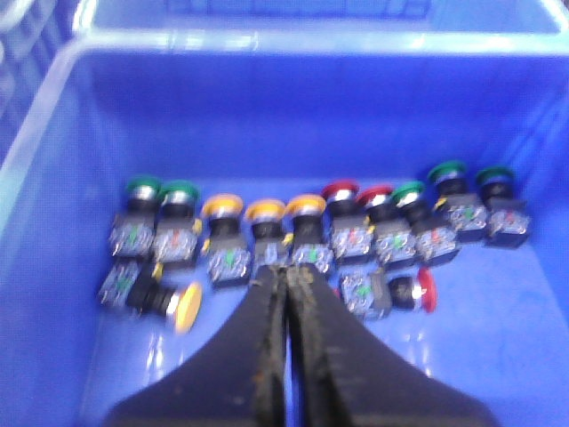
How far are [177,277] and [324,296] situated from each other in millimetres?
312

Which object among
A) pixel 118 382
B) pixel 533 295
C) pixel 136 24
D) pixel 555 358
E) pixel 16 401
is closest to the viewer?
pixel 16 401

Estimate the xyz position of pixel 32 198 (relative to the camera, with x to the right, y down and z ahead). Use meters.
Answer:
(-0.150, 0.002, 0.262)

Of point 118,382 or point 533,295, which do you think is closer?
point 118,382

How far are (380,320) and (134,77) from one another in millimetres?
281

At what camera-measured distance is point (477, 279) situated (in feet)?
1.322

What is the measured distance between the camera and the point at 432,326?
1.223 feet

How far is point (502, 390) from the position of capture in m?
0.344

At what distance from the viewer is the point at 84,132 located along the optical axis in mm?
332

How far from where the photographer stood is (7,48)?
33.8cm

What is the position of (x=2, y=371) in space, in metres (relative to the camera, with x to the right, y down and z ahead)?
(-0.146, 0.090, 0.227)

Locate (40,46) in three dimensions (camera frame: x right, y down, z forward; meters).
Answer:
(-0.211, -0.128, 0.382)

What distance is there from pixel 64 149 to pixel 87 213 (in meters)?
0.057

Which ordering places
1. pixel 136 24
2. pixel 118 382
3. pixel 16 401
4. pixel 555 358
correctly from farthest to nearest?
pixel 136 24 > pixel 555 358 > pixel 118 382 > pixel 16 401

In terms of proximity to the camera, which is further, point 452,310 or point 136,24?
point 136,24

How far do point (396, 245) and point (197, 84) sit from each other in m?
0.219

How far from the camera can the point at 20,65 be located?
35.8 cm

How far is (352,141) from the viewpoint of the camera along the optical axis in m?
0.414

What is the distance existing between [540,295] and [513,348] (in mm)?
62

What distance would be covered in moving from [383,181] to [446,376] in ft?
0.641

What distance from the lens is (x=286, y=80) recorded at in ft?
1.161

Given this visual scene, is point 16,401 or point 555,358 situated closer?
point 16,401

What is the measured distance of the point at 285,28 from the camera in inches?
25.00
